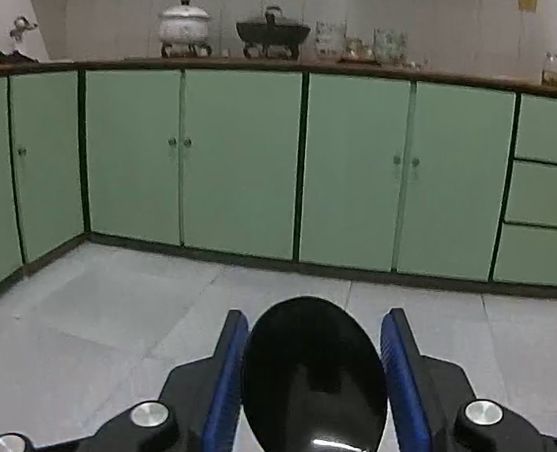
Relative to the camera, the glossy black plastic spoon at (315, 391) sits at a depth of 11.3 cm.
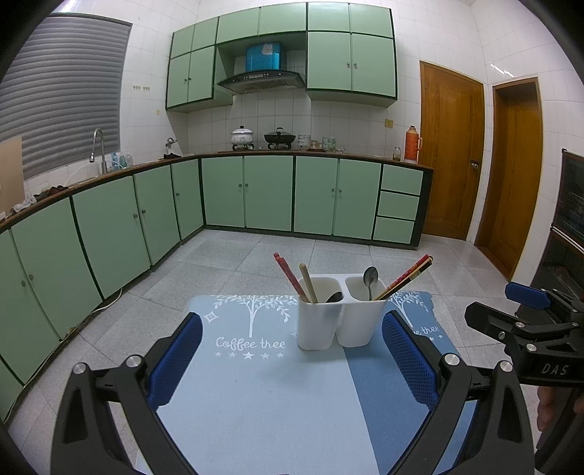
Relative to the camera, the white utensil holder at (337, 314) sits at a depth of 33.9 cm.
